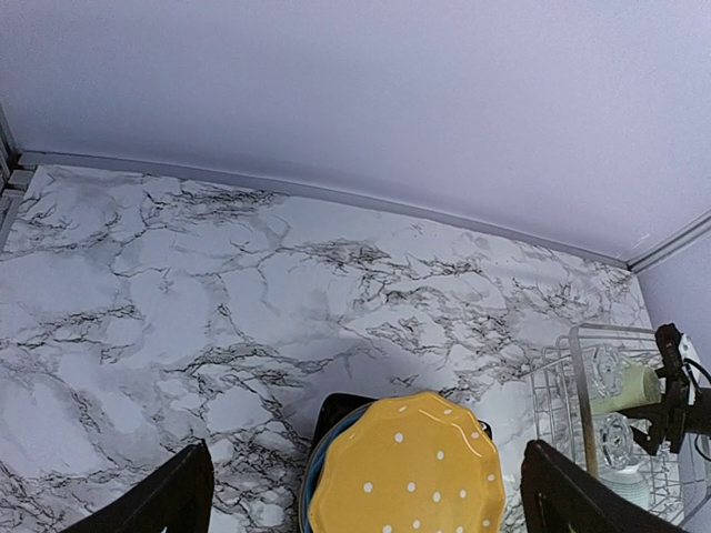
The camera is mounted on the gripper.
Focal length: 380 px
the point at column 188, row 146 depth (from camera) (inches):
14.8
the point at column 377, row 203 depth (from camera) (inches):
18.6
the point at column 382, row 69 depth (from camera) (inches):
12.5
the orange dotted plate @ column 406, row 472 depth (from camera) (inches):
11.0
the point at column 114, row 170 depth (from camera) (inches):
13.8
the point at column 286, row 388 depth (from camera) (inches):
13.0
